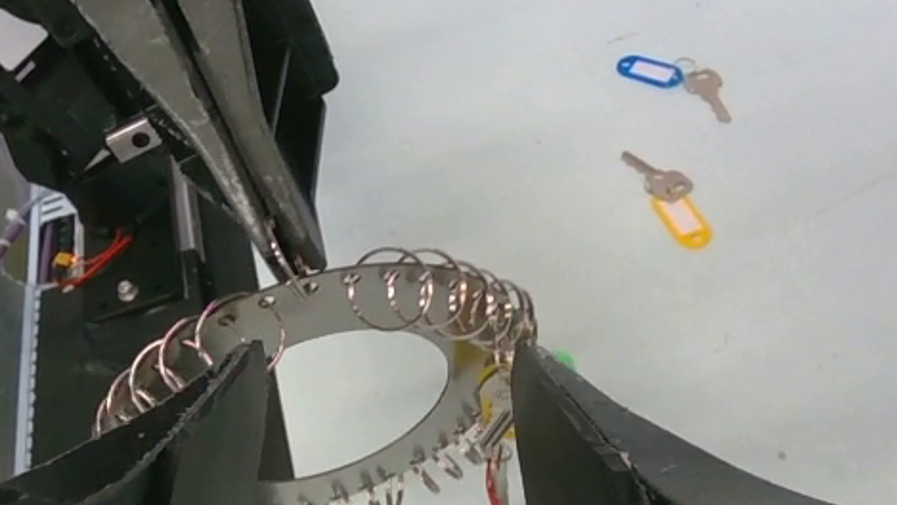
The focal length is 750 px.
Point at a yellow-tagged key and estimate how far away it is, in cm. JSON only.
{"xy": [681, 217], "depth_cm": 46.6}
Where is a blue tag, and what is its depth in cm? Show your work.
Position in the image: (647, 69)
Edges: (616, 63), (681, 79)
Size in the image = √((681 - 616)² + (79 - 63)²) = 67 px
Real size ≈ 4.8 cm
Depth = focal length · real size / size in the image = 750 · 4.8 / 67 = 53.7 cm
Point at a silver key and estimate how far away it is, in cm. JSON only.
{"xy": [664, 184], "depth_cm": 48.1}
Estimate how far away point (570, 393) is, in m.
0.114
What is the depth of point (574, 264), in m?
0.463
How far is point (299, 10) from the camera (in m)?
0.229
